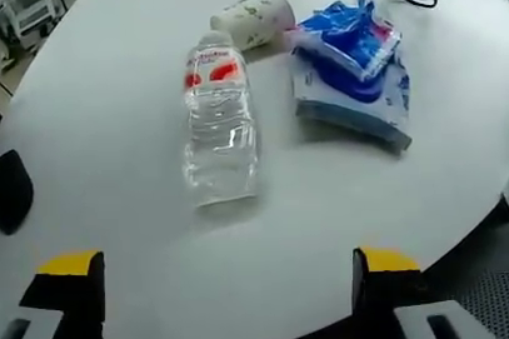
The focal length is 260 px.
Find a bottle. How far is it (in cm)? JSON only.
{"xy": [221, 158], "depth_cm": 17.9}
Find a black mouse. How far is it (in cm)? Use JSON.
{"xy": [8, 190], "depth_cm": 19.6}
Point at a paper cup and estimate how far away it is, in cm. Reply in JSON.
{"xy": [254, 21], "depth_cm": 26.9}
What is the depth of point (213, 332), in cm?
12.6
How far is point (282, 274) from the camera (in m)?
0.146
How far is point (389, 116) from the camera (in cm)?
20.6
